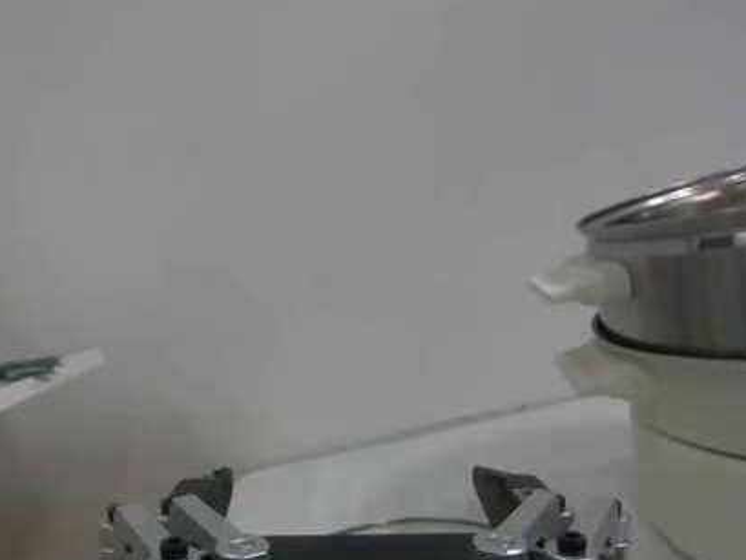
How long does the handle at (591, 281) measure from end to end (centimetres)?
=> At full length, the handle at (591, 281) measures close to 6.1 cm.
